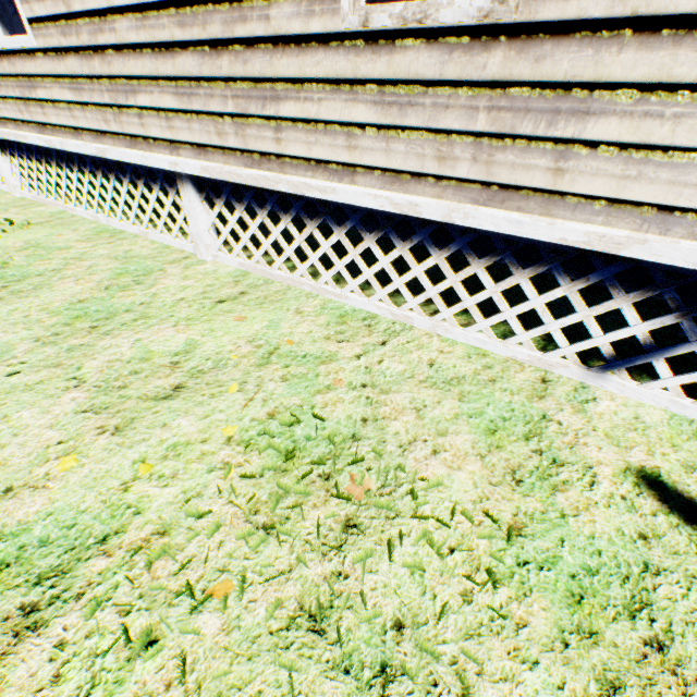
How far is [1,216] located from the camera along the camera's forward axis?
211 inches

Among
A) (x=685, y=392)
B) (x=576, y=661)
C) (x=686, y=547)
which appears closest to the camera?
(x=576, y=661)

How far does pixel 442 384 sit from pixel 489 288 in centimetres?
80

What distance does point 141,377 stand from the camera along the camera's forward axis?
99.1 inches

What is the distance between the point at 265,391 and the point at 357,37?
231cm

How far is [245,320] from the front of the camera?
3.13 meters

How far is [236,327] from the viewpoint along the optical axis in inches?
120

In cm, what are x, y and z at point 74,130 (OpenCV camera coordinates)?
(-333, -266, 424)

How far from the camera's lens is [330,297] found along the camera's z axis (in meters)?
3.47

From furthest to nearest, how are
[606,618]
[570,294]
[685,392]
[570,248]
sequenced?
[685,392]
[570,294]
[570,248]
[606,618]

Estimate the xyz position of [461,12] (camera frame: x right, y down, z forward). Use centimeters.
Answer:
(59, -175, 182)

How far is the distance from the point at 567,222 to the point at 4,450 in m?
3.51

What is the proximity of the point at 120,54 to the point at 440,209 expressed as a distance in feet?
11.2

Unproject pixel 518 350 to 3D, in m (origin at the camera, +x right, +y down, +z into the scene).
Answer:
(1.31, 0.01, 2.68)

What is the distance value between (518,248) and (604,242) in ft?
1.70

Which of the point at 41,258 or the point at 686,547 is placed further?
the point at 41,258

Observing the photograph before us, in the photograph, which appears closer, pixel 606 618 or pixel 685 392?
pixel 606 618

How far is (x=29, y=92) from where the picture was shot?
4.33m

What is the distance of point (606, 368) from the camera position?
243 centimetres

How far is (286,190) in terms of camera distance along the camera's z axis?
113 inches

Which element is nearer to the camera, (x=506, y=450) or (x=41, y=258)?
(x=506, y=450)

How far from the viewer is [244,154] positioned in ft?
10.0

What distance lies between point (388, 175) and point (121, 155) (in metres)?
3.21
